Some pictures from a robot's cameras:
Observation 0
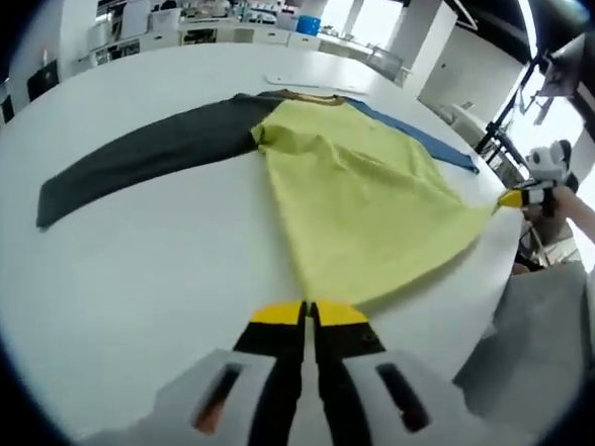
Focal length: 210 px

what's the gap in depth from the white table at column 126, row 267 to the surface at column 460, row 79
262.7cm
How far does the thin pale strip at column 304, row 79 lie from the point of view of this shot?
46.0cm
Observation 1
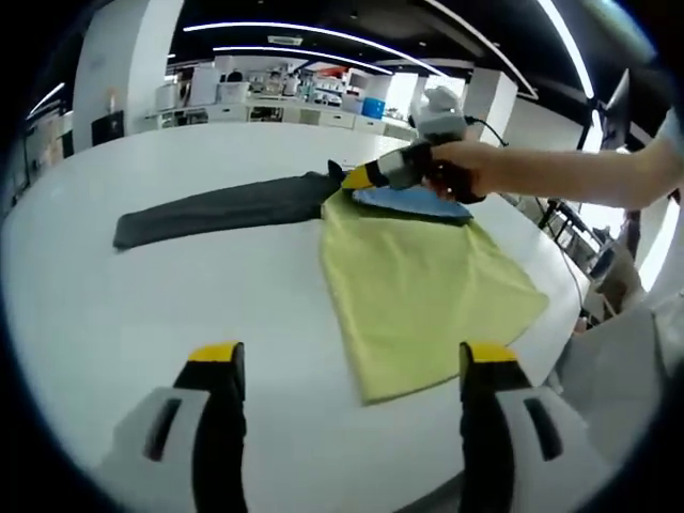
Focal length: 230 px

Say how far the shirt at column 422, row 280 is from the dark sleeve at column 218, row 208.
29.0cm
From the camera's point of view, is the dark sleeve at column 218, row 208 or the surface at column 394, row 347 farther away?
the dark sleeve at column 218, row 208
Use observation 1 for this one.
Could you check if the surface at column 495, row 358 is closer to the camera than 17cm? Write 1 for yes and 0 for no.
1
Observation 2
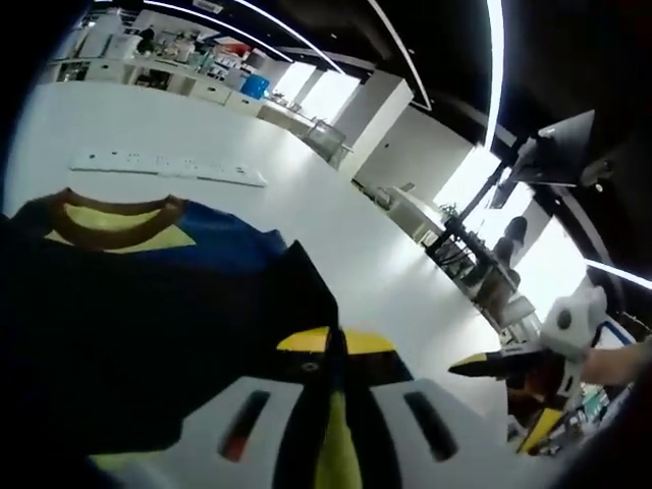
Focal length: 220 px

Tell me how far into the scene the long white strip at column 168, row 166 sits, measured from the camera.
19.5cm
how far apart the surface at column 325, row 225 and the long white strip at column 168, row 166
24.5cm
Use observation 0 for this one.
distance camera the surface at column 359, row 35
362.0cm
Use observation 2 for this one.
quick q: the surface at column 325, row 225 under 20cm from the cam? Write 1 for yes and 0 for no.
0
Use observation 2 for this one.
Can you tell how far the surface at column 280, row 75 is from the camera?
515.6cm
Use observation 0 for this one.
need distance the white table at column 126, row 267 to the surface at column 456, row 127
295.4cm
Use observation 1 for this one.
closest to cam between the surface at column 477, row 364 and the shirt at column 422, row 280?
the surface at column 477, row 364
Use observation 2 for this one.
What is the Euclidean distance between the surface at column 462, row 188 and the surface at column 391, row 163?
171.7cm
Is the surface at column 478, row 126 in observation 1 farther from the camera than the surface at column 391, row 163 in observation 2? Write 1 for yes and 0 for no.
0
